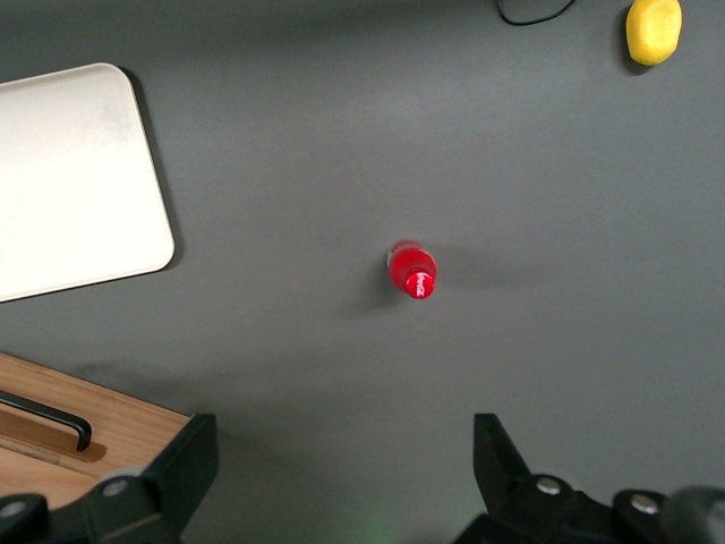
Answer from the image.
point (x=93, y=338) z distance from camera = 61 cm
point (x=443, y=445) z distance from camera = 64 cm
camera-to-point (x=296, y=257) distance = 59 cm
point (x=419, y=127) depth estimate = 57 cm
